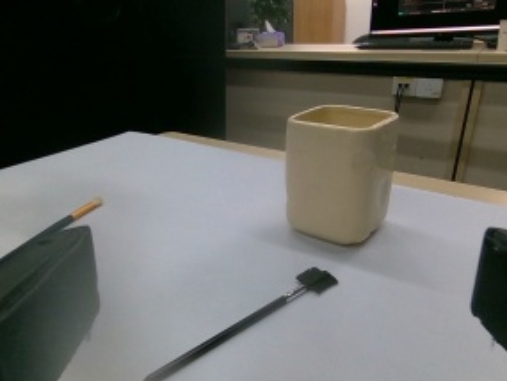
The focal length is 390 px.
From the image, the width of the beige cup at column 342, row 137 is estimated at 3.6 in.
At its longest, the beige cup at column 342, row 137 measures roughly 5.4 in.
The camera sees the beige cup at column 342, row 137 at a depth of 12.1 in.
